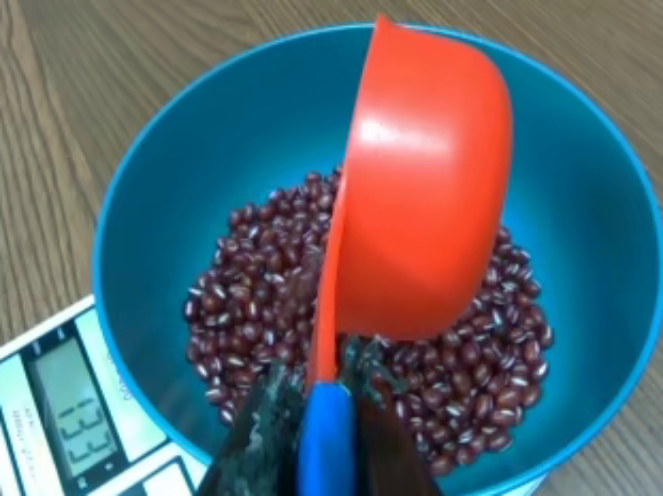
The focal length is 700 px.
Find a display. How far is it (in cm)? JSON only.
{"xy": [77, 418], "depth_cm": 26.1}
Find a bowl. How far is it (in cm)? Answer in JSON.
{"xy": [248, 130], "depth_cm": 27.0}
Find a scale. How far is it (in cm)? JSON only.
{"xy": [96, 475], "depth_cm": 24.6}
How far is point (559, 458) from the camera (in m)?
0.161
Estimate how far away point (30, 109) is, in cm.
38.7
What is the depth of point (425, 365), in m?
0.230
